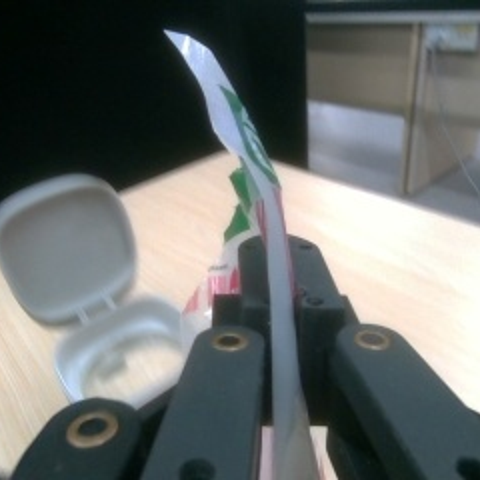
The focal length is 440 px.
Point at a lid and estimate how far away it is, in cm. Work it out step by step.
Position in the image: (61, 237)
Edges: (39, 184), (93, 309)
Size in pixels = sqrt((93 - 39)**2 + (309 - 184)**2) = 136 px
Actual size ~ 7.9 cm
Depth = focal length * actual size / size in pixels = 440 * 7.9 / 136 = 25.6 cm
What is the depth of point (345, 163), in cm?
222.2
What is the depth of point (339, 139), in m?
2.498
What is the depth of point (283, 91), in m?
1.457
